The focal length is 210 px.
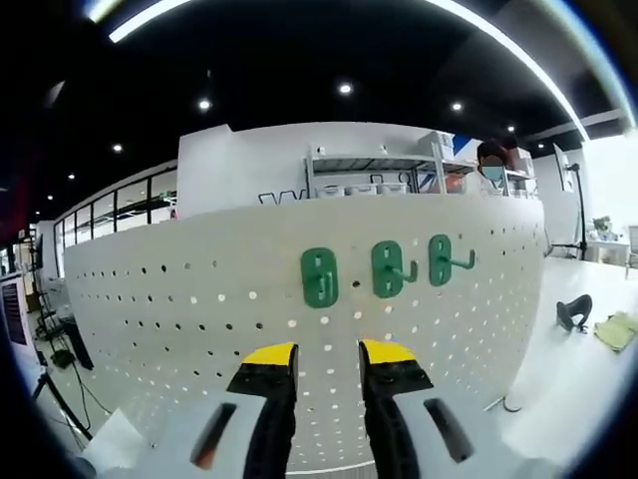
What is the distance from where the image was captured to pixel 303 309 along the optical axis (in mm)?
150

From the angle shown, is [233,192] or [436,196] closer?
[436,196]

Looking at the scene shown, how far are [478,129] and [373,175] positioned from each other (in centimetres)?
235.6

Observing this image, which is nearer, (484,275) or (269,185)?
(484,275)

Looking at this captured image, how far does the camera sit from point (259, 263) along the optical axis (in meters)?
0.144

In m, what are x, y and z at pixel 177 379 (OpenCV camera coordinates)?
(-0.149, 0.138, 0.142)

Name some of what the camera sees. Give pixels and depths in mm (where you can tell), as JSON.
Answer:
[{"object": "plate stand shelves", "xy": [379, 170], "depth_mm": 2608}, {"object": "person", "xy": [488, 160]}, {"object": "white perforated mounting plate", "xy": [179, 309], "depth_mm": 139}]

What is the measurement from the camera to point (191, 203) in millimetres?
2178

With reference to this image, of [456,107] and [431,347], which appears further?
[456,107]

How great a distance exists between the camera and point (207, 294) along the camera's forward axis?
0.464 ft

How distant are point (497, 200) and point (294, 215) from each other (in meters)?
0.212

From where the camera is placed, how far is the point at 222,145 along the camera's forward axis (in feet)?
7.301

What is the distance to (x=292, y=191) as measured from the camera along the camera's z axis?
2504 millimetres

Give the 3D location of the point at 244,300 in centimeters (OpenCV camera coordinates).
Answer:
(-5.9, 4.2, 14.5)

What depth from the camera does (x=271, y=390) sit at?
69mm

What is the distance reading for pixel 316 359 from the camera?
6.10 inches

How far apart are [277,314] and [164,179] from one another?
3.849 meters

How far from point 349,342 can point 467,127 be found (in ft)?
13.190
